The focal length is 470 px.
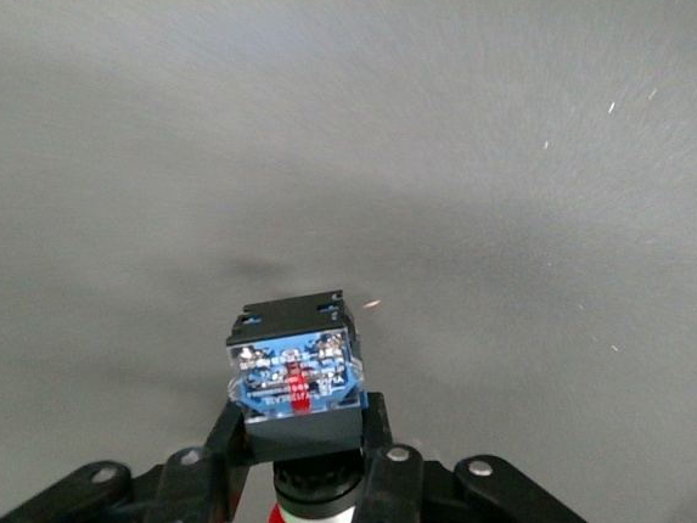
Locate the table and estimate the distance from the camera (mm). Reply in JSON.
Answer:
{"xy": [429, 146], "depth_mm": 167}

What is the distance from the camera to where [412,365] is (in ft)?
0.637

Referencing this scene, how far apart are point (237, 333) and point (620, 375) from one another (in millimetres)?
161

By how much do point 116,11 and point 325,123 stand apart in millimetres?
76

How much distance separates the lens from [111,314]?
0.181 meters

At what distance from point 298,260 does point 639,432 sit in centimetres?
16.9

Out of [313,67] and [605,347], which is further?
[605,347]

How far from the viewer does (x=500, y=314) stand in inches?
7.42

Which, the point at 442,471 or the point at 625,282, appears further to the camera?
the point at 625,282

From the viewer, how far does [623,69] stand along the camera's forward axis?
0.529 feet

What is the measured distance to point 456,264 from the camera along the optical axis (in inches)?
7.12

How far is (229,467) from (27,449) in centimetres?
13.2

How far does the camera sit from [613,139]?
0.553 feet

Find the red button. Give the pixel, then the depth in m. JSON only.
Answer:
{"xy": [294, 378], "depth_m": 0.139}

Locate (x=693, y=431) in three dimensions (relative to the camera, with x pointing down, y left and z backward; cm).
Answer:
(7.5, -15.3, -21.0)

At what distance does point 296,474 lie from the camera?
0.144 m

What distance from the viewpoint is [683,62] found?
0.529 ft

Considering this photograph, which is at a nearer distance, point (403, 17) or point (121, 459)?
point (403, 17)

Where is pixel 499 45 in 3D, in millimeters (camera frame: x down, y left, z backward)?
(-72, -50, -157)
